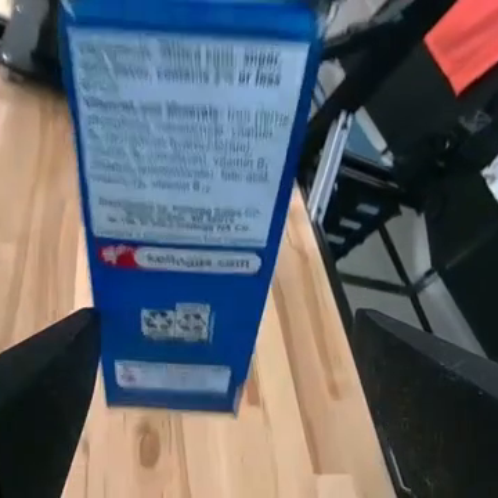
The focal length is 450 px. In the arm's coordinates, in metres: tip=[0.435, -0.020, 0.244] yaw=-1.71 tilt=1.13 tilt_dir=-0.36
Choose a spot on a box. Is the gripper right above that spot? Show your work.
Box: at (183, 194)
Spot straight below the gripper: (231, 333)
Error right in the picture ≈ -0.024 m
Error up in the picture ≈ 0.013 m
Picture right, in the arm's axes = (cos(yaw), sin(yaw)) = (cos(-1.71), sin(-1.71)) = (-0.139, -0.990)
Picture up, in the arm's axes = (-sin(yaw), cos(yaw)) = (0.990, -0.139)
Move = error right × picture right + error up × picture up = -0.024 × (-0.139, -0.990) + 0.013 × (0.990, -0.139) = (0.016, 0.022) m
Target = tip + move = (0.435, -0.020) + (0.016, 0.022) = (0.451, 0.002) m
Distance to move = √(0.016² + 0.022²) = 0.027 m
Lined up (within 0.02 m)? 0.027 ≥ 0.02, so no
